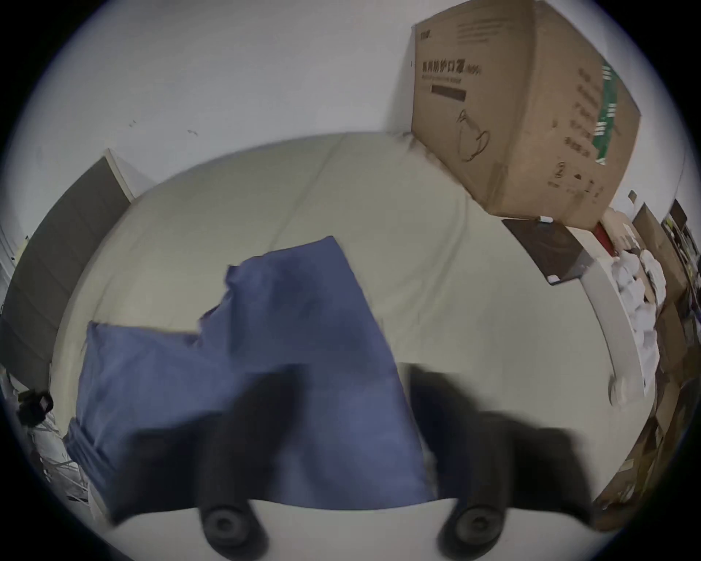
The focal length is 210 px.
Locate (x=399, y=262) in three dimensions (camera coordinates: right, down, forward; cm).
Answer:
(6.6, -2.5, 27.0)

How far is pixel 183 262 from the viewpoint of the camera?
29.8cm

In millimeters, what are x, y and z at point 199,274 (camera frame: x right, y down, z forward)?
(-241, -10, 276)

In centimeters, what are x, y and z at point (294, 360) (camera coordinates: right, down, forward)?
(-5.6, 8.1, 19.6)

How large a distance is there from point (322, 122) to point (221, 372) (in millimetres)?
865

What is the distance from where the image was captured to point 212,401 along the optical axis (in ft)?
0.534

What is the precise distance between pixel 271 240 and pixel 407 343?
247 mm

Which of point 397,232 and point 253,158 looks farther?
point 253,158

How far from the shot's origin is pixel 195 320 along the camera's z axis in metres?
0.228

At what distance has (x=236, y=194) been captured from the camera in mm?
422

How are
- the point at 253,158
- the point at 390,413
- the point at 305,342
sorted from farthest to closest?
the point at 253,158, the point at 305,342, the point at 390,413

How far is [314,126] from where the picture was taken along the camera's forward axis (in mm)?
670

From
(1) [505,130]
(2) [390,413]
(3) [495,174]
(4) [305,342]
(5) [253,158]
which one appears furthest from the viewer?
(5) [253,158]

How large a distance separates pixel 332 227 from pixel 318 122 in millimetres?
644

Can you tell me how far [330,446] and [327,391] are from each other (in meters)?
0.052

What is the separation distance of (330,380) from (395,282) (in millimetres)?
138

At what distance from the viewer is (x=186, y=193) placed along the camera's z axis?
48.7cm

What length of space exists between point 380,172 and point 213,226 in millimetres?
383

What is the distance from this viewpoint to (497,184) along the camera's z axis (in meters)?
0.306

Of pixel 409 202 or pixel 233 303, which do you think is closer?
pixel 233 303

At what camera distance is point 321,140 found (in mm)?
624

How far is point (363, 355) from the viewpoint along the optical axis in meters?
0.197

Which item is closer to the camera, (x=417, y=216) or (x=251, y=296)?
(x=251, y=296)
